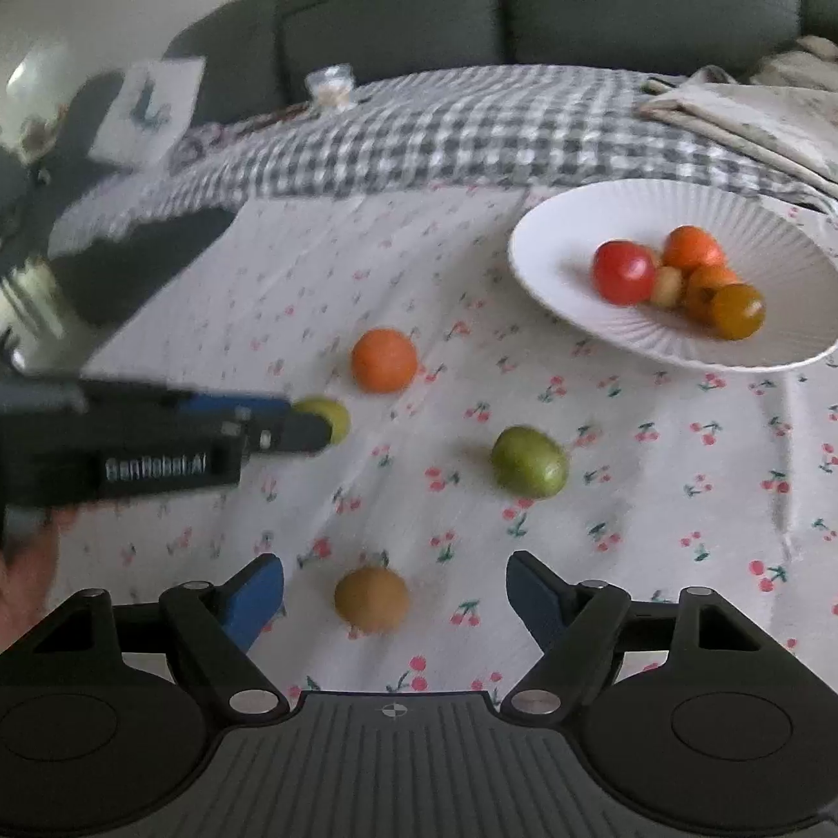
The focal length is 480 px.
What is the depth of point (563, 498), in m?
0.20
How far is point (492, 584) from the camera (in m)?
0.18
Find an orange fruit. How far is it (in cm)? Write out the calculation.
Location: (382, 356)
Edges: (350, 360), (417, 360)
Span in pixels = 417 - 350 = 67 px
Physical span ≈ 3.7 cm
Depth = focal length × physical span / span in pixels = 480 × 3.7 / 67 = 26.5 cm
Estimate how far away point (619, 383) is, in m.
0.23
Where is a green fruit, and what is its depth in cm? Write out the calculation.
Location: (529, 463)
Edges: (495, 443), (564, 485)
Span in pixels = √((564 - 495)² + (485 - 443)²) = 81 px
Physical span ≈ 3.4 cm
Depth = focal length × physical span / span in pixels = 480 × 3.4 / 81 = 20.1 cm
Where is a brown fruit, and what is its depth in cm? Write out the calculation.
Location: (371, 597)
Edges: (371, 566), (371, 633)
Span in pixels = 633 - 566 = 67 px
Physical span ≈ 2.6 cm
Depth = focal length × physical span / span in pixels = 480 × 2.6 / 67 = 18.6 cm
